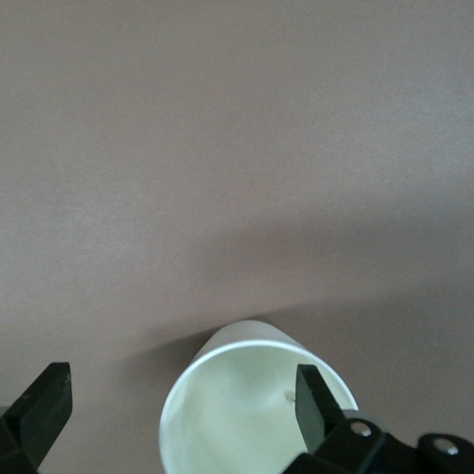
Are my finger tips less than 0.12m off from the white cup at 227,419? yep
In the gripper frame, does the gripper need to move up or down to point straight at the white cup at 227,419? down
